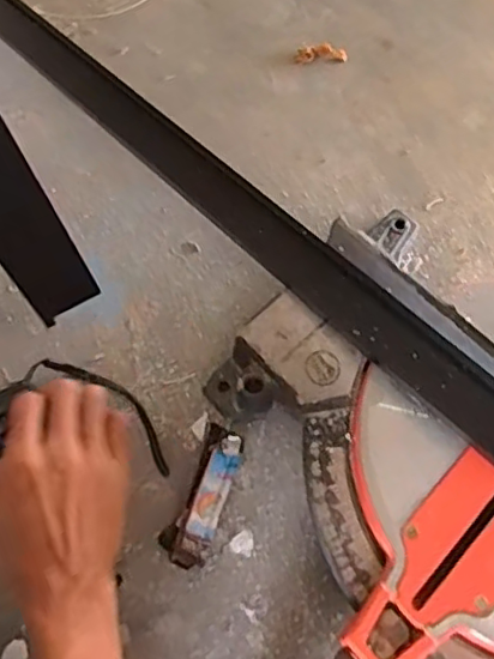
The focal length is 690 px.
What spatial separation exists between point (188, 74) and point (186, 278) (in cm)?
25.5

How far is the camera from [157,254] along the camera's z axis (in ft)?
2.171

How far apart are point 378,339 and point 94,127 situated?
391 mm

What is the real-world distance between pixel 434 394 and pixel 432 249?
0.665 ft

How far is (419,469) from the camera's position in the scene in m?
0.524

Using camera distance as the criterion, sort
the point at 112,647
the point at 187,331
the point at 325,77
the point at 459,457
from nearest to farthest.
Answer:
the point at 112,647 → the point at 459,457 → the point at 187,331 → the point at 325,77

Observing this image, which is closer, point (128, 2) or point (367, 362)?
point (367, 362)

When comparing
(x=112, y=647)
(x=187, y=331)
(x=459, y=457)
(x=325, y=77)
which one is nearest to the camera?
(x=112, y=647)

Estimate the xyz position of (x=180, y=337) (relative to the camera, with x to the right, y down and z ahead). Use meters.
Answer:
(-0.059, 0.004, 0.638)

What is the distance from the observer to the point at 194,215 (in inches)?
26.45

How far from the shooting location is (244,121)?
0.723 m

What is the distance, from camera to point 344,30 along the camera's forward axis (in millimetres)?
768

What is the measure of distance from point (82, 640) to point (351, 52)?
623mm

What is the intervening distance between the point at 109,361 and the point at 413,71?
1.511 ft

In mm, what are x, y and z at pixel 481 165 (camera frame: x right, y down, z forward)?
(246, -171, 696)

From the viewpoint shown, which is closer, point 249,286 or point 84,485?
point 84,485

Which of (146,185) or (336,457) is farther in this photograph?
(146,185)

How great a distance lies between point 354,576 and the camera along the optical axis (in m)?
0.520

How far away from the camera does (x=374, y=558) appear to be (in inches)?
20.50

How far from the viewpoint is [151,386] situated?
62.2 centimetres

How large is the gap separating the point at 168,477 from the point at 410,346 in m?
0.222

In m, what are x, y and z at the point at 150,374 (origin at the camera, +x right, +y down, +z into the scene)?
(-0.083, 0.036, 0.625)

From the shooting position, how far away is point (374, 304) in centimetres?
54.6
